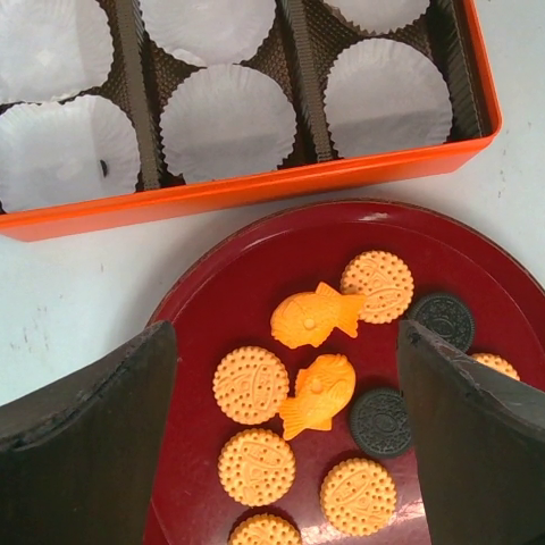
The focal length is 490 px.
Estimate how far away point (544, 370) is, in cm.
33.2
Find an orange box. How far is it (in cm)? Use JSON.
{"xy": [329, 173], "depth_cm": 28.7}
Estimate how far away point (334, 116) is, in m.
0.325
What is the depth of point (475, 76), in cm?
30.6
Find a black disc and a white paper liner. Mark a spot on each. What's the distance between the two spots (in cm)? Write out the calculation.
Black disc: pixel (377, 414), depth ≈ 31.2 cm
White paper liner: pixel (42, 39), depth ≈ 32.4 cm
Offset across the image ≈ 33.3 cm
Depth offset = 32.4 - 31.2 = 1.2 cm
Distance = √(offset across the image² + depth offset²) = √(33.3² + 1.2²) = 33.3 cm
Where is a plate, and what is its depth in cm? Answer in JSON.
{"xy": [293, 250], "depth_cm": 32.6}
